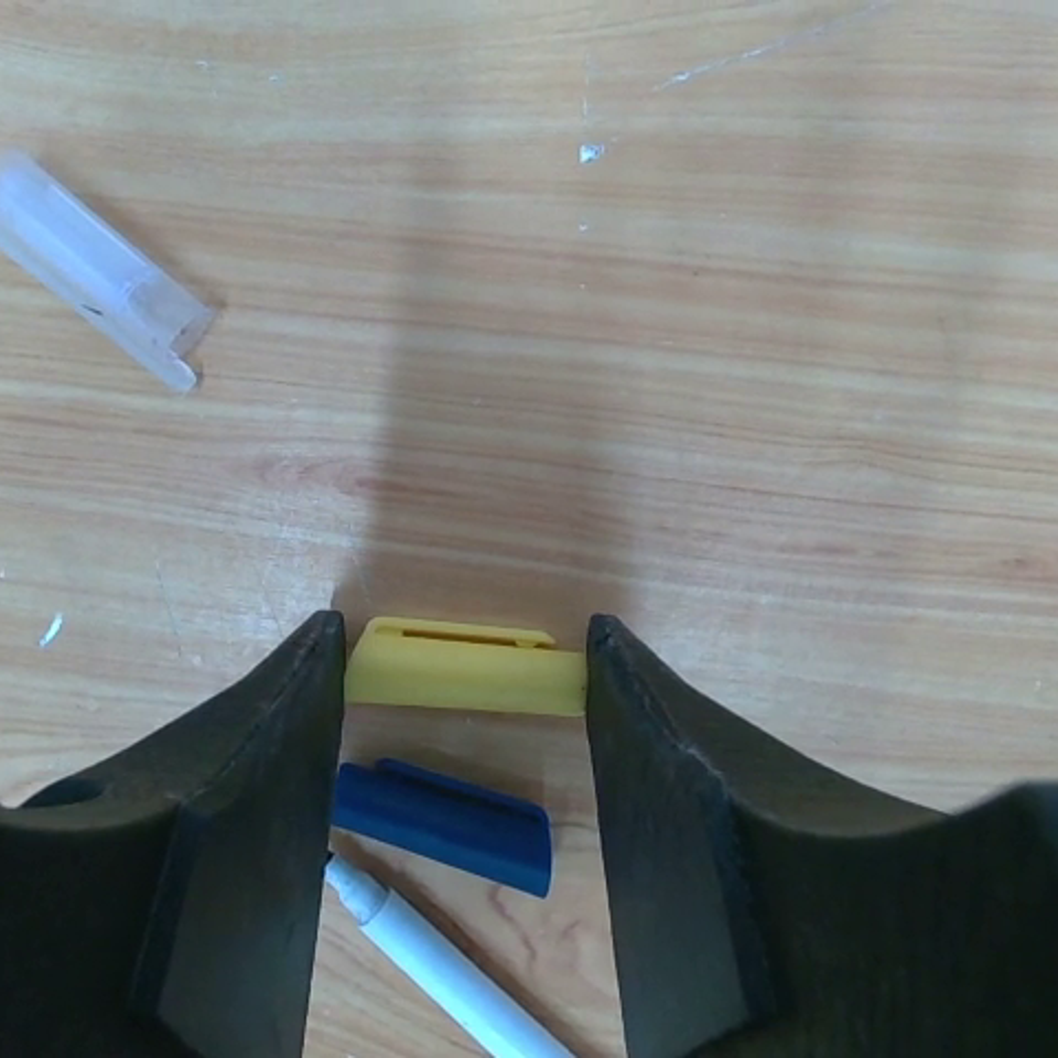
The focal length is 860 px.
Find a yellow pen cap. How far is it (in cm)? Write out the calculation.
Pixel: (459, 666)
Endpoints: (463, 711), (469, 625)
Span in the image = sqrt((469 - 463)**2 + (711 - 625)**2) = 86 px
Real span ~ 1.5 cm
Distance = focal length * real span / span in the image = 860 * 1.5 / 86 = 15.0 cm
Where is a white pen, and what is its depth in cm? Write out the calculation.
Pixel: (437, 970)
Endpoints: (421, 991), (458, 951)
Span in the image = sqrt((458 - 421)**2 + (991 - 951)**2) = 54 px
Real span ~ 1.0 cm
Distance = focal length * real span / span in the image = 860 * 1.0 / 54 = 15.9 cm
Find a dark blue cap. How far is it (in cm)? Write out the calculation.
Pixel: (441, 823)
Endpoints: (434, 858), (460, 780)
Span in the image = sqrt((460 - 434)**2 + (858 - 780)**2) = 82 px
Real span ~ 1.4 cm
Distance = focal length * real span / span in the image = 860 * 1.4 / 82 = 14.7 cm
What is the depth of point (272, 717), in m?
0.097
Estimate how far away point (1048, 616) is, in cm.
15.0
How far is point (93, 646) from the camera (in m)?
0.155
